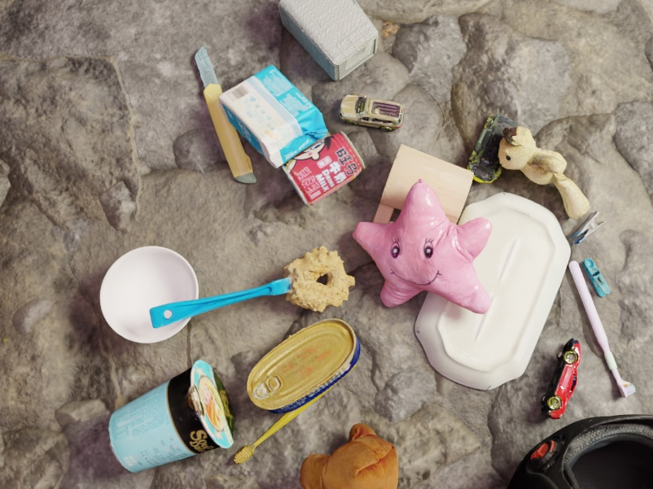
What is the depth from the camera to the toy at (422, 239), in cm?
94.3
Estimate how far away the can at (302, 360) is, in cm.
94.0
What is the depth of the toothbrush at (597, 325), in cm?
99.5
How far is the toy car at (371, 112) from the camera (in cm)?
102.6
